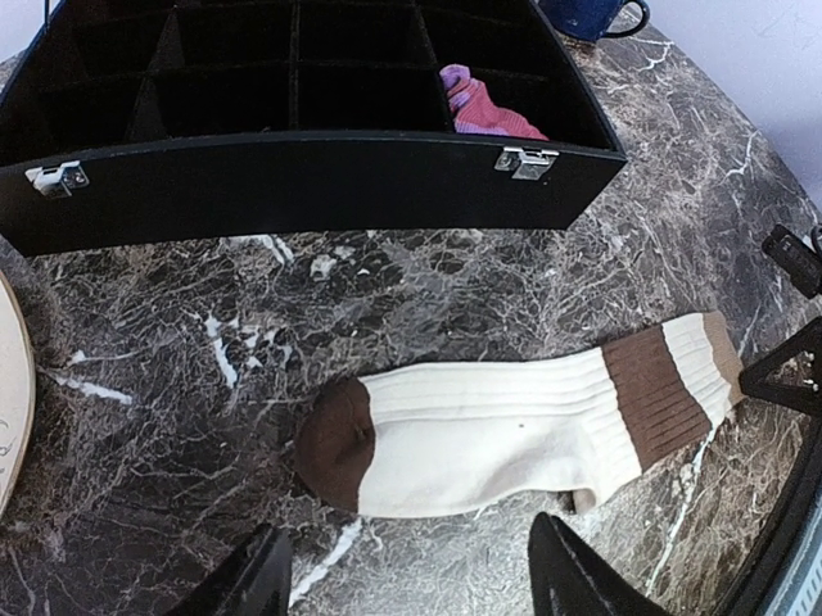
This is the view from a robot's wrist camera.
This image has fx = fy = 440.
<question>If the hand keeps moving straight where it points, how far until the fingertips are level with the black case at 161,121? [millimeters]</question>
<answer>Around 190 millimeters</answer>
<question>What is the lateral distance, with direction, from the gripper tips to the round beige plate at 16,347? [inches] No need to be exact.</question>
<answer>Left: 8 inches</answer>
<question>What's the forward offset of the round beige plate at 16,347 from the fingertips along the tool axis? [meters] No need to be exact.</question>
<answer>Around 0.08 meters</answer>
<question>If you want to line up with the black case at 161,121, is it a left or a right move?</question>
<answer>Left</answer>
